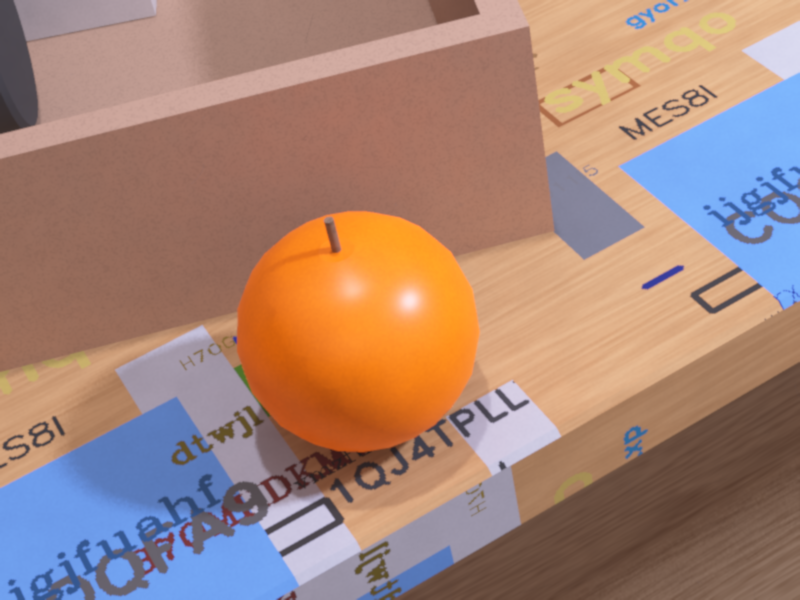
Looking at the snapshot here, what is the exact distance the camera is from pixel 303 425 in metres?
0.376

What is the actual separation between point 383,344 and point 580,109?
0.531ft

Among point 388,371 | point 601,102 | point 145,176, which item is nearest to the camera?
point 388,371

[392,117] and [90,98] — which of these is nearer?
[392,117]

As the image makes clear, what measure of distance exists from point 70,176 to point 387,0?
18.6cm

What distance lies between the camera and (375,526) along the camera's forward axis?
1.256 feet

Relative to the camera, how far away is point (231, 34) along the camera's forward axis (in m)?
0.551

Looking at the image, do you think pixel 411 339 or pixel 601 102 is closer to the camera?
pixel 411 339

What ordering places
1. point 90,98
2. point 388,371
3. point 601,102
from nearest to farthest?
point 388,371 → point 601,102 → point 90,98

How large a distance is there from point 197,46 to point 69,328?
0.496 feet

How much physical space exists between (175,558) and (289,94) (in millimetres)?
127

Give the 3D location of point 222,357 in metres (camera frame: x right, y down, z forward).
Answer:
(-0.052, 0.017, 0.436)

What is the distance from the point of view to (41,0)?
0.558m

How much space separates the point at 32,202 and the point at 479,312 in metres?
0.130

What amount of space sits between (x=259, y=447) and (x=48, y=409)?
69 millimetres

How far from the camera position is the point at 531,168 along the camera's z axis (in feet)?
1.420

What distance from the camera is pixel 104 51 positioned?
0.557 metres

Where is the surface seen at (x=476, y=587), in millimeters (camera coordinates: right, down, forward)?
(58, 218, 1124)

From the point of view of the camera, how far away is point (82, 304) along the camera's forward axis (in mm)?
435

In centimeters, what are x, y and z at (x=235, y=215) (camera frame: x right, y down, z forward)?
(-4.7, -2.4, 42.4)

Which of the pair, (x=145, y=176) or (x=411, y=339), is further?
(x=145, y=176)

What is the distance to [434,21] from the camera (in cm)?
53.6

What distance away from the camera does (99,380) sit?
1.435 ft
